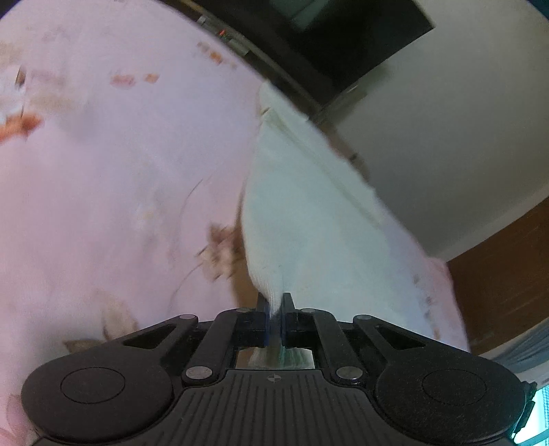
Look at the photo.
What depth does the camera see the point at (371, 155) at? In centimeters, please. Leave out the unit.
138.1
I'd like to know the distance between the point at (358, 28) and the point at (446, 113). In centimeters, please. Leave out the unit.
76.2
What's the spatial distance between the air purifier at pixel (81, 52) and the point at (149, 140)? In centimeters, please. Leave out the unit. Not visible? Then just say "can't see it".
can't see it
Quick one: the bed at pixel (102, 188) or the point at (177, 62), which is farther out from the camera? Not visible? Then just say "can't see it".
point at (177, 62)
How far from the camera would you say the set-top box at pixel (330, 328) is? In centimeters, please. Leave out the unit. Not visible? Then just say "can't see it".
can't see it
